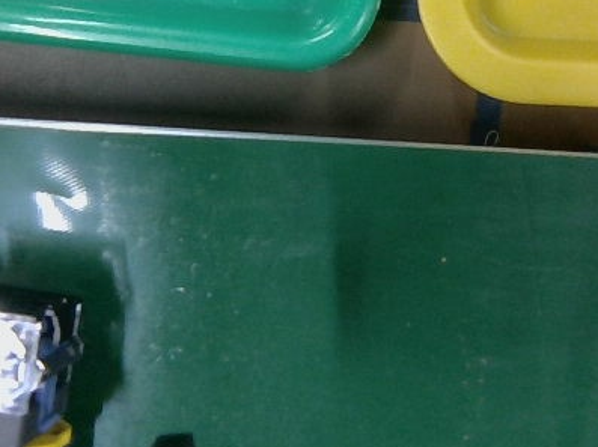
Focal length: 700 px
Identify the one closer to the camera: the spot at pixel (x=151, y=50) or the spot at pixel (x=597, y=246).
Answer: spot at pixel (x=597, y=246)
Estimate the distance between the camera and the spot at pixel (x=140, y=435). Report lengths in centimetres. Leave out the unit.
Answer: 20.7
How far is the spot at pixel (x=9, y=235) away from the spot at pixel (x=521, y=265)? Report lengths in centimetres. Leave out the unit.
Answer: 14.1
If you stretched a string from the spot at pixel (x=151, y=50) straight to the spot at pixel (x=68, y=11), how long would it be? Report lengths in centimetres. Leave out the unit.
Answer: 3.1
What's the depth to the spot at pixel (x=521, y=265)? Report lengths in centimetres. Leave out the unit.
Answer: 19.0
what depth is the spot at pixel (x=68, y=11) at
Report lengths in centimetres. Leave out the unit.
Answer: 23.6
